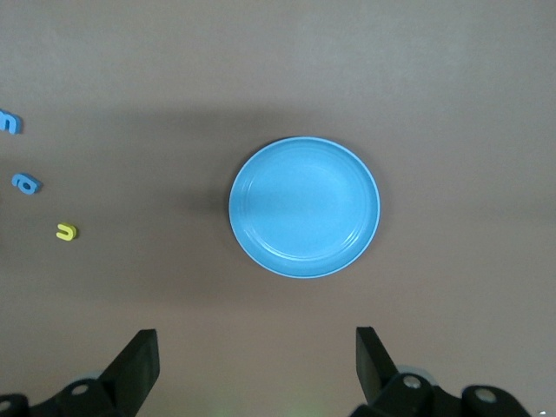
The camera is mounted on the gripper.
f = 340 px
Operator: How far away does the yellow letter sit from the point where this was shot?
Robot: 49.1 centimeters
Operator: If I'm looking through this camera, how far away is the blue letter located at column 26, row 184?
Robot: 47.4 centimeters
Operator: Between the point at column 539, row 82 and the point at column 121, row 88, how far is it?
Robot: 50.7 centimeters
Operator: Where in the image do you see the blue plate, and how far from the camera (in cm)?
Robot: column 303, row 208, 45.9 centimeters
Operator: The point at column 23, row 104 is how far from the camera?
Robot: 43.7 centimeters
